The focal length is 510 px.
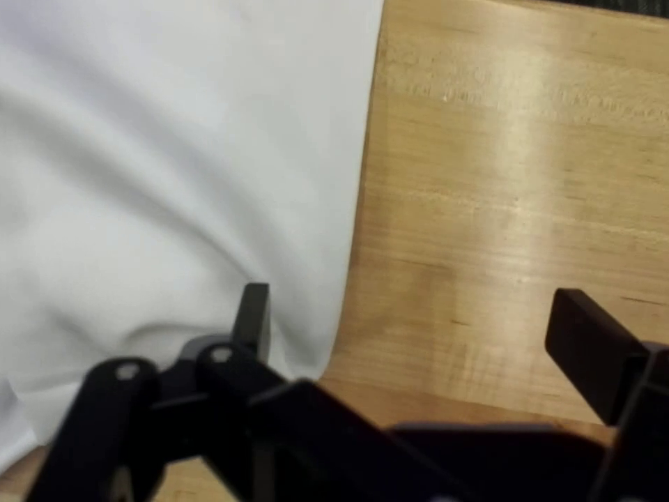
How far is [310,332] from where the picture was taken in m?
0.201

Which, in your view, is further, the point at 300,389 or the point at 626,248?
the point at 626,248

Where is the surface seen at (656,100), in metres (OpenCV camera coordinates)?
(0.143, -0.067, 0.232)

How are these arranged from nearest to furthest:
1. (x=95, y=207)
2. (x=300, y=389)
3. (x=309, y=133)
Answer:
(x=300, y=389)
(x=95, y=207)
(x=309, y=133)

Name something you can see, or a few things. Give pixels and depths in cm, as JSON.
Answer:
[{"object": "wooden table", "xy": [500, 175], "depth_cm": 23.4}, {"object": "white cloth", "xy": [151, 175], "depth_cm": 19.0}]

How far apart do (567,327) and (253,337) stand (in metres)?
0.092

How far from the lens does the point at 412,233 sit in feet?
0.772

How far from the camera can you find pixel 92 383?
3.90 inches

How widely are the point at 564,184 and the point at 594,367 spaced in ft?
0.393

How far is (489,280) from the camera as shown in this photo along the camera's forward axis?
0.236 metres

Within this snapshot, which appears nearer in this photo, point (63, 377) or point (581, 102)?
point (63, 377)

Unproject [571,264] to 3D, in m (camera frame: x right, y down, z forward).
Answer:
(0.108, 0.006, 0.235)

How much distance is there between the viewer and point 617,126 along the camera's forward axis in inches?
9.15

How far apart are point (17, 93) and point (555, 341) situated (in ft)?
0.676

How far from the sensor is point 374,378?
9.37 inches

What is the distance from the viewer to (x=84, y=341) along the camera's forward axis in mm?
199

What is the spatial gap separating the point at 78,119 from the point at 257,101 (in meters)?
0.071

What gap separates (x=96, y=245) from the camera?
0.641 feet
